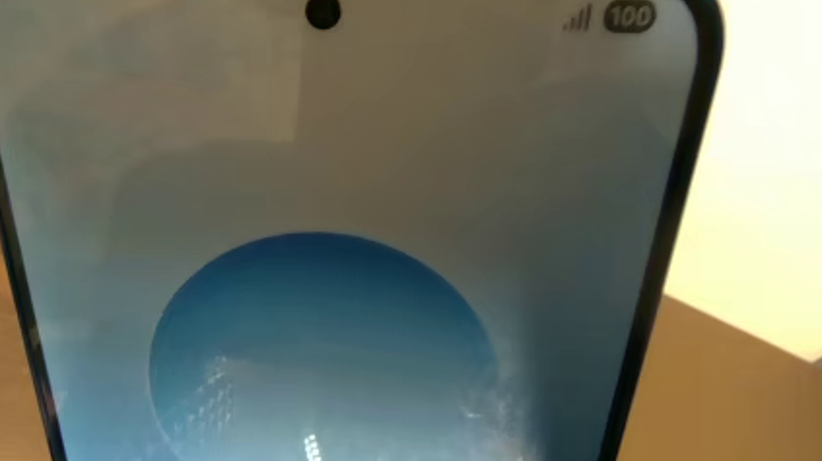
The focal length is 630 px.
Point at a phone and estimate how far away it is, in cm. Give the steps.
Location: (339, 152)
Opposite edges: (14, 294), (657, 294)
Size in the image = 657 − 14 = 643 px
Actual size ≈ 7.3 cm
Distance = focal length × actual size ÷ size in the image = 630 × 7.3 ÷ 643 = 7.2 cm
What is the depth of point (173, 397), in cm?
7.8
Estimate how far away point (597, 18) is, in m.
0.059
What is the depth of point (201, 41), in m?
0.062
